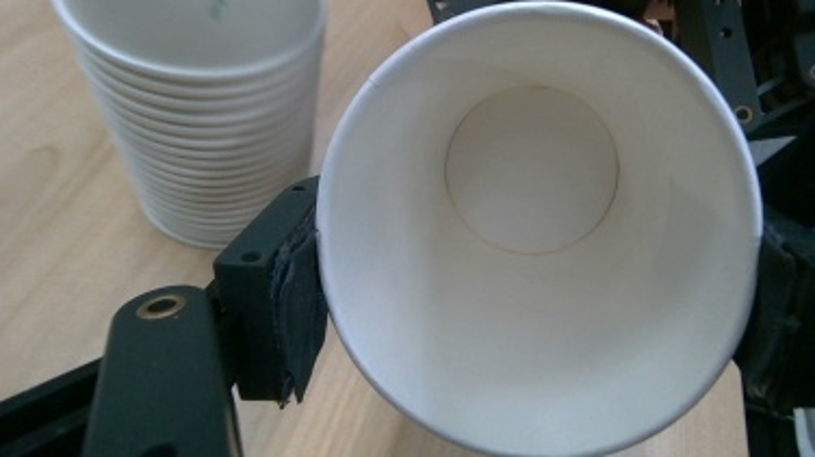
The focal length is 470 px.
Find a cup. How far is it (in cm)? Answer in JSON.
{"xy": [536, 224], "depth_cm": 13.8}
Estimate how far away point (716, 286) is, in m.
0.084
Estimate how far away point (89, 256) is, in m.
0.185
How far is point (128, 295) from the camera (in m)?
0.181
